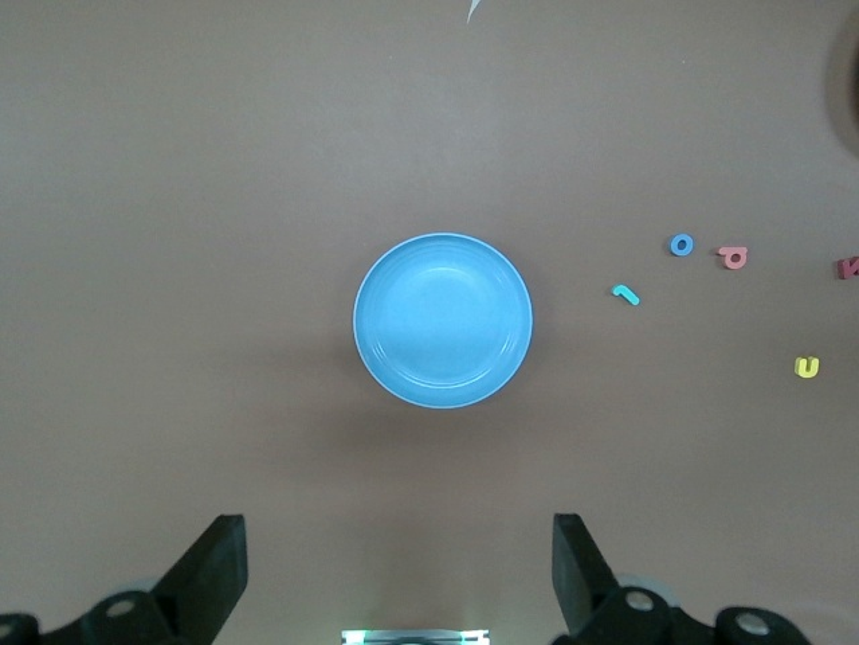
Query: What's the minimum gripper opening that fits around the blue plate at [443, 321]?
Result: Roughly 19.6 centimeters.
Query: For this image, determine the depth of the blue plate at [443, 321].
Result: Somewhere near 59.2 centimeters.
